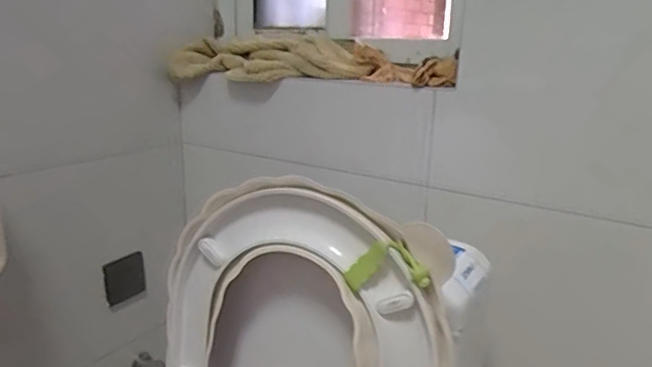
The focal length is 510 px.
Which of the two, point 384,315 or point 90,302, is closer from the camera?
point 384,315

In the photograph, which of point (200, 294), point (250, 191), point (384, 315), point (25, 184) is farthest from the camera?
point (25, 184)

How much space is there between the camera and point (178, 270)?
67.2 centimetres

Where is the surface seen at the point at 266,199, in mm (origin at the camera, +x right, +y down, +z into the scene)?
(-70, 19, 610)

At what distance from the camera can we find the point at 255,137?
3.547ft

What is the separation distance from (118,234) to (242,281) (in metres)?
0.57

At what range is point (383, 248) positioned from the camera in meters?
0.52

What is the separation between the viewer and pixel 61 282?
104.3cm

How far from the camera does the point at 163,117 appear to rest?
3.973ft

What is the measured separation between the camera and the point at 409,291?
1.712ft

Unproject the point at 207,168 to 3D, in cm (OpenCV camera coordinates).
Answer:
(-26.4, -3.4, 113.9)

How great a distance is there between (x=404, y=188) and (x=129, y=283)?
2.137ft

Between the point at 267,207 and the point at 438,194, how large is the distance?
1.125 feet

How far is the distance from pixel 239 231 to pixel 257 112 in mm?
438

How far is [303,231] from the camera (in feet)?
2.10

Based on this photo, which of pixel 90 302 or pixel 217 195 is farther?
pixel 90 302

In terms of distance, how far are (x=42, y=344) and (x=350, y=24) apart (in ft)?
2.92

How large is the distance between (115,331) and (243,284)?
65.1cm

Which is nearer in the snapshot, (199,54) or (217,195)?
(217,195)

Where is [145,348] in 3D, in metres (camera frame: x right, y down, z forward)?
(-0.430, 0.393, 1.220)

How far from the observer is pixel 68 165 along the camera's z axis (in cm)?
97.0

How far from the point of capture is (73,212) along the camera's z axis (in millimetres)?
1009

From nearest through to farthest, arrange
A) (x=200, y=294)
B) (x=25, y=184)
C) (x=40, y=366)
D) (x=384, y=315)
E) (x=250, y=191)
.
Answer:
1. (x=384, y=315)
2. (x=250, y=191)
3. (x=200, y=294)
4. (x=25, y=184)
5. (x=40, y=366)
